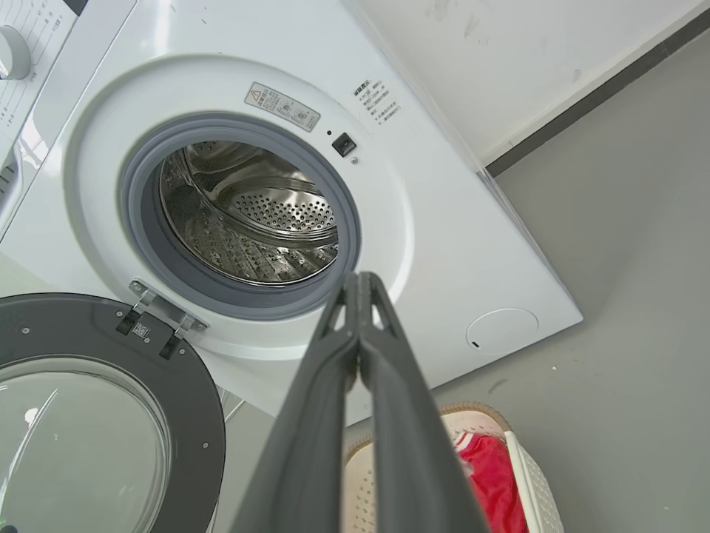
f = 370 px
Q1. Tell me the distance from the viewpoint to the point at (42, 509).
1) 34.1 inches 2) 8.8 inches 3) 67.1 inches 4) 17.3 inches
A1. 4) 17.3 inches

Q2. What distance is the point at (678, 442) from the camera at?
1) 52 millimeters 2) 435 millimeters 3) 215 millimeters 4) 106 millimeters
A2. 2) 435 millimeters

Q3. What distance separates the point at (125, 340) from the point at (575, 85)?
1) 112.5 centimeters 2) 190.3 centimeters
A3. 1) 112.5 centimeters

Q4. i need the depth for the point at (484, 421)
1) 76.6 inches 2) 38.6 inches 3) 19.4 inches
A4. 3) 19.4 inches

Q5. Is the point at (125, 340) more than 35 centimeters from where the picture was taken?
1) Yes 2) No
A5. 1) Yes

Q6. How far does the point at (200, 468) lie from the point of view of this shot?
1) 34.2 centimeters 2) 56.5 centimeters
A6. 2) 56.5 centimeters

